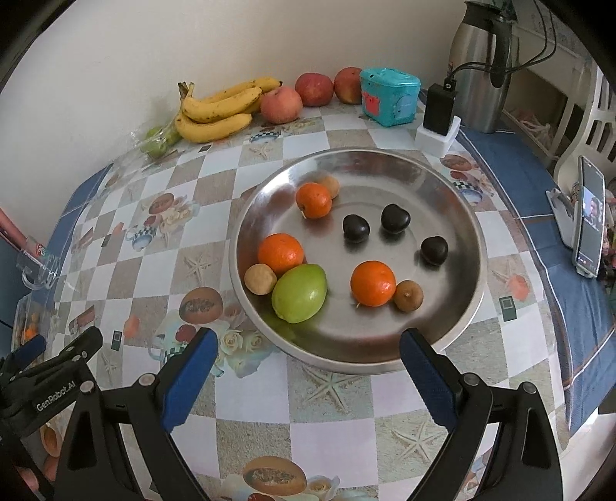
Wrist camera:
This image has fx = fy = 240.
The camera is 0.19 m above the table.
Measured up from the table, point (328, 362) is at 0.03 m.
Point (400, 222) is 0.02 m above the table.
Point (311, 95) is 0.03 m above the table.
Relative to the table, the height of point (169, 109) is 0.06 m.
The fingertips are 0.06 m off the table.
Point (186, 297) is 0.00 m above the table.
